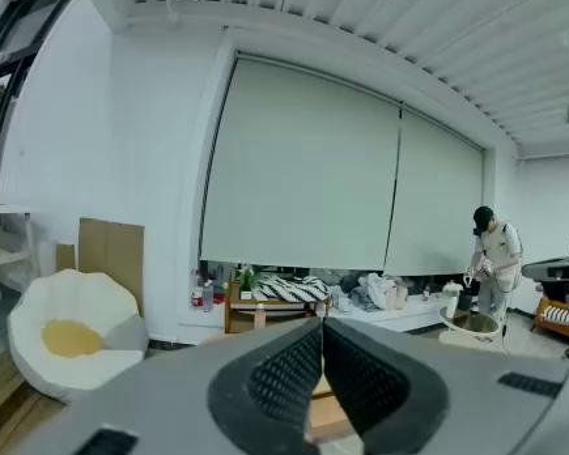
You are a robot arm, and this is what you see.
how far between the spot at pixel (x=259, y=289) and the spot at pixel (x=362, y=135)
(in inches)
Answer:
About 63.8in
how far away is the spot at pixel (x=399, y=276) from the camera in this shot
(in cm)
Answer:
About 189.2cm
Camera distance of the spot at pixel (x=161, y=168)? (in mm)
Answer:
About 1304mm
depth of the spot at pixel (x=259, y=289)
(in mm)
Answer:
About 1272mm
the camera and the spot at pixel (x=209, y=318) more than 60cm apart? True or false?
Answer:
True
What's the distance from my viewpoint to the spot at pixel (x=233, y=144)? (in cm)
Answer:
About 154.4cm
